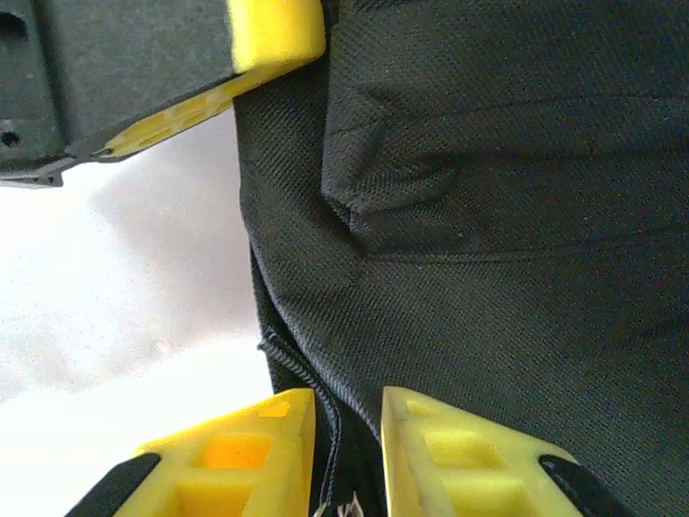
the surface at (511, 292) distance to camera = 13.2 centimeters
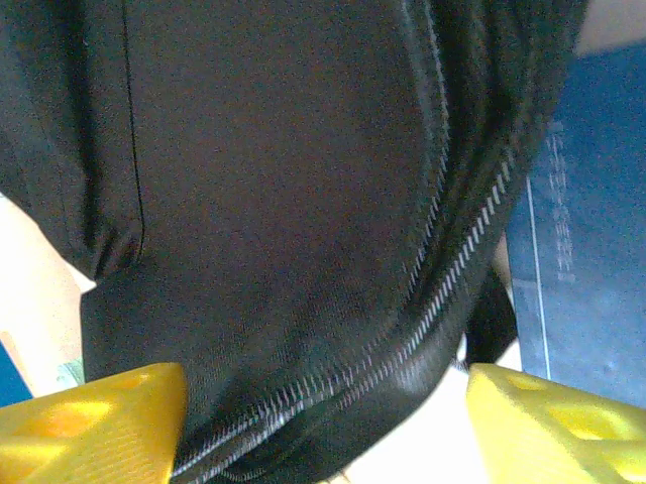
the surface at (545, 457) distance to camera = 6.3 centimeters
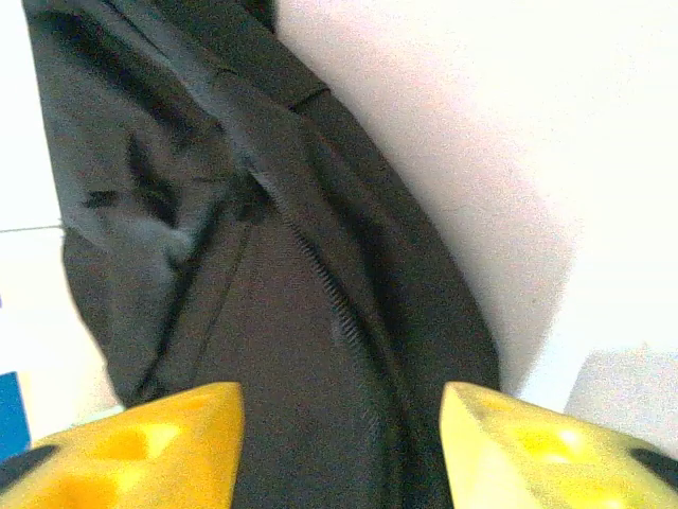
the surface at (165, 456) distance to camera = 6.2 centimeters
